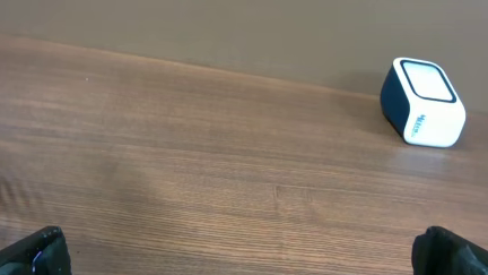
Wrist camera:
> Can I get the width of the scanner in centimeters?
Roughly 12.1 cm.
